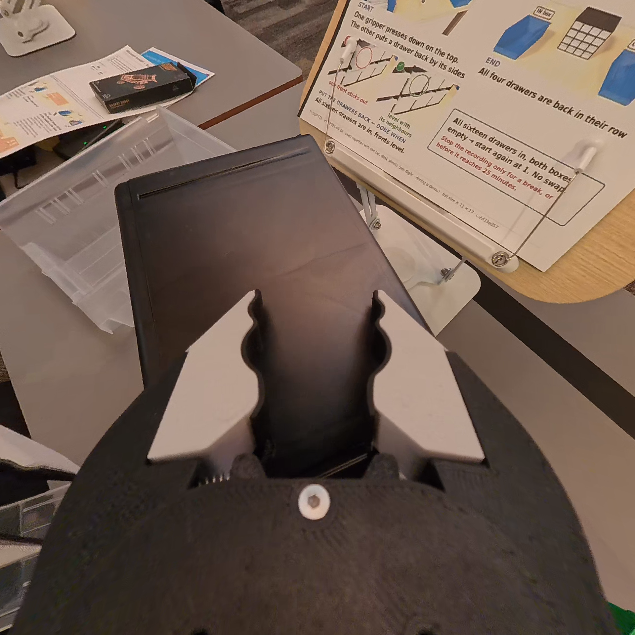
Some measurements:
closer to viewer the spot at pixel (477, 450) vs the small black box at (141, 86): The spot at pixel (477, 450).
